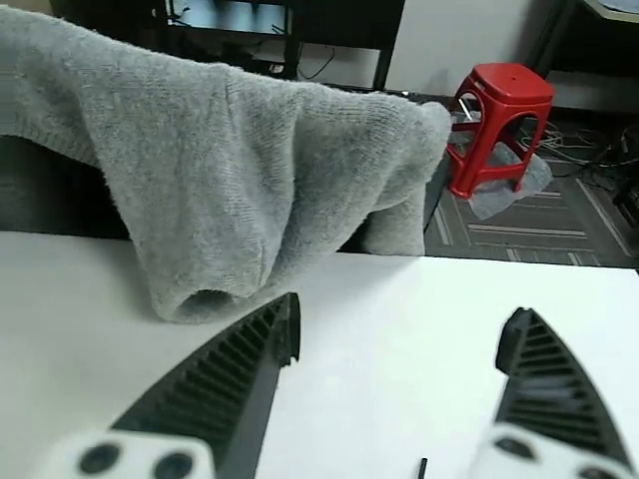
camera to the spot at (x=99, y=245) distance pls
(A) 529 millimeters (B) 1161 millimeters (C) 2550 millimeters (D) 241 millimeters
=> A
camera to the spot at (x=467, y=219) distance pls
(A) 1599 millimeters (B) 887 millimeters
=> A
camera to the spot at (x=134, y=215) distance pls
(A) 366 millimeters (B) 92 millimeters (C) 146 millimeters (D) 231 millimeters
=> A
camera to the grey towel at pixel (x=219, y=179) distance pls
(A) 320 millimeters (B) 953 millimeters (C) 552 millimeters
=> A
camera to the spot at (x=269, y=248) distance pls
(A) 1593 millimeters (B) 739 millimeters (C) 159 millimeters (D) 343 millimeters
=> D
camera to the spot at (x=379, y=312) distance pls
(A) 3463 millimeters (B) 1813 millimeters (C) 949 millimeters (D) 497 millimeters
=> D
